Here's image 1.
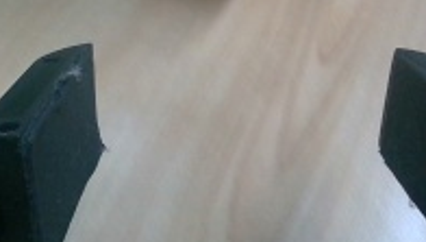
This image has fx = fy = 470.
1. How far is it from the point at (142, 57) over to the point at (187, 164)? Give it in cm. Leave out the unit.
5.0
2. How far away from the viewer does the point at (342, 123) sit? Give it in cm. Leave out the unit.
17.0
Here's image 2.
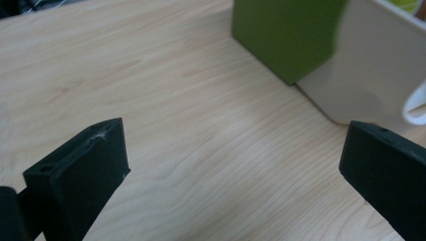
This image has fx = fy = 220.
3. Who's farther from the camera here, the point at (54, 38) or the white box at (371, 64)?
point at (54, 38)
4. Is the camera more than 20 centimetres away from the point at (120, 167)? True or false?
False
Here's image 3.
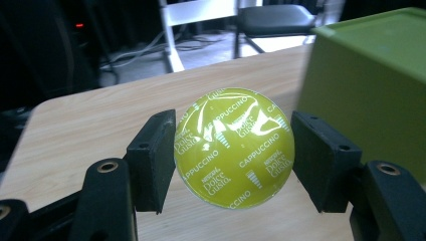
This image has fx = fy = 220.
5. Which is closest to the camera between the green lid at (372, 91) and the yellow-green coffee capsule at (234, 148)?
yellow-green coffee capsule
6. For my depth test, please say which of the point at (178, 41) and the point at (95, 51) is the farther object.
point at (178, 41)
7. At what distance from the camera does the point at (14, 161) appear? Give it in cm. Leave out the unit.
27.9
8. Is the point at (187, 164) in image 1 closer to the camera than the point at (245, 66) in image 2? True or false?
True
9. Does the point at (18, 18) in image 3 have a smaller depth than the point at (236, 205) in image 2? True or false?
False
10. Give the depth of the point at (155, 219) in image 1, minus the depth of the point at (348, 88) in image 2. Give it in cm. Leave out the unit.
-4.3
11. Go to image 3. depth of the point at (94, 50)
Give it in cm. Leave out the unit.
163.2
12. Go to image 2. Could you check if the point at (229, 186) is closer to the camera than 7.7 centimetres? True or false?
False
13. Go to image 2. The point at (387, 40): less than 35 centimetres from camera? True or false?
True
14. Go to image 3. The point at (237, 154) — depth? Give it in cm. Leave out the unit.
8.4
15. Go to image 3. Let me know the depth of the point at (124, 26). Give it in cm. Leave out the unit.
169.3
